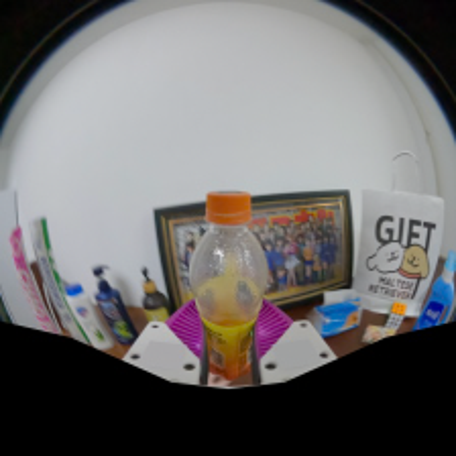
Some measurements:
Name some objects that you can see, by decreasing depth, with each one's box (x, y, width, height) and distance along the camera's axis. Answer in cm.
framed group photo: [155, 191, 197, 118]; 50.3 cm
blue bottle: [94, 267, 44, 77]; 33.2 cm
blue tissue pack: [314, 299, 46, 39]; 33.2 cm

